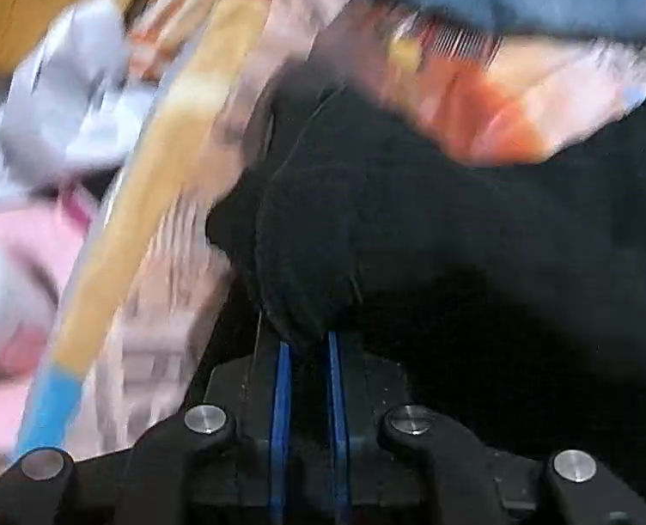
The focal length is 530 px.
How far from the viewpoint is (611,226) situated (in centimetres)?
21.2

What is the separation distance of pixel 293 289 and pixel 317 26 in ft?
0.81

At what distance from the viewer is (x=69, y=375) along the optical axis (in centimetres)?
18.2

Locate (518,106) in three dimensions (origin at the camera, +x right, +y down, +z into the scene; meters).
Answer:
(0.126, -0.097, 0.310)

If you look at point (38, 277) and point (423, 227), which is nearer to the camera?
point (423, 227)

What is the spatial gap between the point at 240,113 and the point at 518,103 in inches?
7.22

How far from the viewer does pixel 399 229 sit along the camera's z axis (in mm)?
136

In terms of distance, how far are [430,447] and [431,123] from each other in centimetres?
25.8

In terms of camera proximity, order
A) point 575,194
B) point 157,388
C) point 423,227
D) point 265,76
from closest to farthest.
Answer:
point 423,227 < point 157,388 < point 575,194 < point 265,76

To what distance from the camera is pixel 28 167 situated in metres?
0.34

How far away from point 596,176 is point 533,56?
170 millimetres

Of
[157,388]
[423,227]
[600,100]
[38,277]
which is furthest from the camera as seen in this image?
[38,277]

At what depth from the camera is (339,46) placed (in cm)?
30.7

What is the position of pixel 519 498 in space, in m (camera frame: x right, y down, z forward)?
(0.029, 0.036, 0.070)

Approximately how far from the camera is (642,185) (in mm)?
218

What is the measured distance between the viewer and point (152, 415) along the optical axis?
0.18 metres

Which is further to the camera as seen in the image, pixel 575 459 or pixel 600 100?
pixel 600 100

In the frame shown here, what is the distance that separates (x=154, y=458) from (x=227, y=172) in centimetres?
17.0

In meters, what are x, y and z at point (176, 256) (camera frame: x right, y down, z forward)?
(-0.059, -0.002, 0.208)

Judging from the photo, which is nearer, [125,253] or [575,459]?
[575,459]

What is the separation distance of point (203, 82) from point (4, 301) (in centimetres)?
17.4

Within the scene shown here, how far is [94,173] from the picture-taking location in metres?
0.34

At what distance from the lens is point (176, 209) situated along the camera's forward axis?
0.21m
